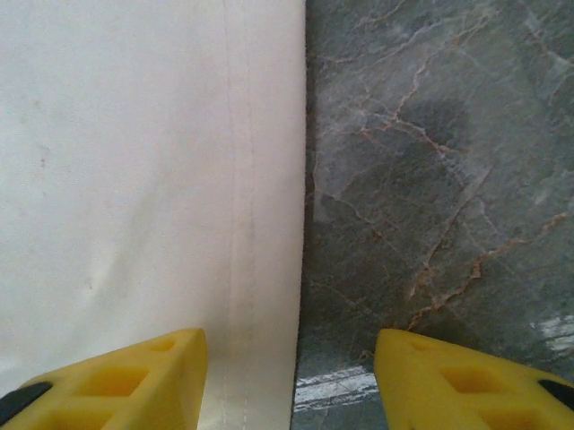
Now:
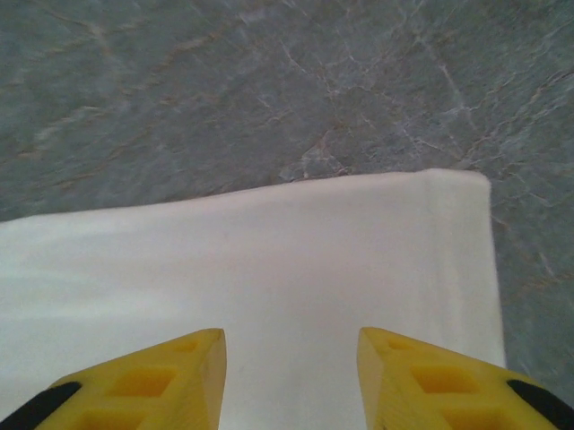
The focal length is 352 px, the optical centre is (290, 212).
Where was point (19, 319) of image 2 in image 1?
out of view
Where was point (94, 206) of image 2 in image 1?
out of view
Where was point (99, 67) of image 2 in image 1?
out of view
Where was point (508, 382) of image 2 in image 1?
on the gripper
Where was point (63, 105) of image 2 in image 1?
out of view
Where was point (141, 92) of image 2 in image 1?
out of view
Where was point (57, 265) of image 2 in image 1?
out of view
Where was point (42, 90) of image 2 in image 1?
out of view
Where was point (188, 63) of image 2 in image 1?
out of view
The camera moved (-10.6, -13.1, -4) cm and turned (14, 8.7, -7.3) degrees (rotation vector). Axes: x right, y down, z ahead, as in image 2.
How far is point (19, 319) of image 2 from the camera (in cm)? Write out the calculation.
In image 1: out of view, so can't triangulate
Depth by eye ≈ 17.0 cm
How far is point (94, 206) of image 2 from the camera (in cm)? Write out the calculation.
In image 1: out of view, so can't triangulate
Depth by eye ≈ 17.2 cm
